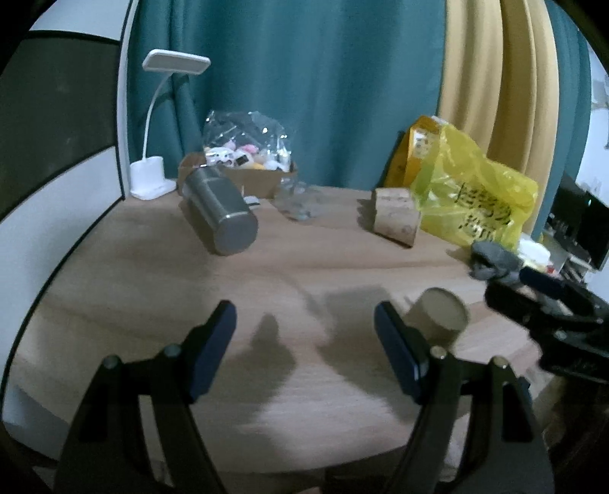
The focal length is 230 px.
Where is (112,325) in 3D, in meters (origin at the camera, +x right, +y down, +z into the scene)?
(-0.204, 0.084, 0.177)

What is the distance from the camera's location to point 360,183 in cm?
62.2

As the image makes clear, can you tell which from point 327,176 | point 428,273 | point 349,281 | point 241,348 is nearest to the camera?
point 241,348

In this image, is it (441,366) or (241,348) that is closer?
(441,366)

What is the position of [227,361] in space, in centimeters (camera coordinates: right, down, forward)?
(-6.8, 10.4, 18.5)

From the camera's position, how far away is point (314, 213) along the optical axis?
43.8 cm

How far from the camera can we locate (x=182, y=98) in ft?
1.264

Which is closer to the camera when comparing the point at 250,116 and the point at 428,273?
the point at 428,273

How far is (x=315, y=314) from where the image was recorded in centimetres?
25.0

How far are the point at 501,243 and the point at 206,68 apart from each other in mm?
734

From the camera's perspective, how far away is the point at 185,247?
310 mm

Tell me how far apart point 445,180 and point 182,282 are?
20.76 inches

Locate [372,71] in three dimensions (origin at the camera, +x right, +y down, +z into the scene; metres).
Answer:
(0.169, -0.426, 0.430)

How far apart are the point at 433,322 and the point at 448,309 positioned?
0.026m

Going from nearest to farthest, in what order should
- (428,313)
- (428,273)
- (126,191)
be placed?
(428,313)
(428,273)
(126,191)

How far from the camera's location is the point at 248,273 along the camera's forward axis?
28.8 cm

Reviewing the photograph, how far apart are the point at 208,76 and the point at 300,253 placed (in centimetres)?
45.3

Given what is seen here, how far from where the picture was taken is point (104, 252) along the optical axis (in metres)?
0.261

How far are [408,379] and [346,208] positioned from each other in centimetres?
46.2

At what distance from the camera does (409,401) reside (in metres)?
0.167

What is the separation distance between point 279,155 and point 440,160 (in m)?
0.360

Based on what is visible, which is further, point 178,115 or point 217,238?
point 178,115

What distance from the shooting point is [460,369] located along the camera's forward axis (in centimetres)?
6.0
